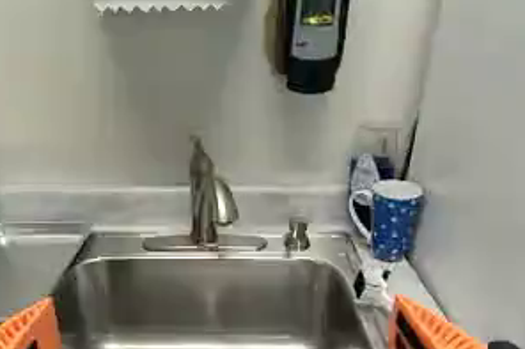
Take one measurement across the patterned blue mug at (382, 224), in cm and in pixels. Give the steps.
Actual span: about 14.8 cm
Edge pixels: (375, 256), (393, 182)
Span in pixels = sqrt((393 - 375)^2 + (256 - 182)^2) = 76 px
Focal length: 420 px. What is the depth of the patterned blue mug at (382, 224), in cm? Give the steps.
Depth = focal length * actual span / span in pixels = 420 * 14.8 / 76 = 81.8 cm
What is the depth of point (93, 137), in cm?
91.0
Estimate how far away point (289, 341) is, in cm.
89.1
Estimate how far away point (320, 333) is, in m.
0.864
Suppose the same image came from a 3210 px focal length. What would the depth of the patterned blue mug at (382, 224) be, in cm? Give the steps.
Depth = focal length * actual span / span in pixels = 3210 * 14.8 / 76 = 625.1 cm
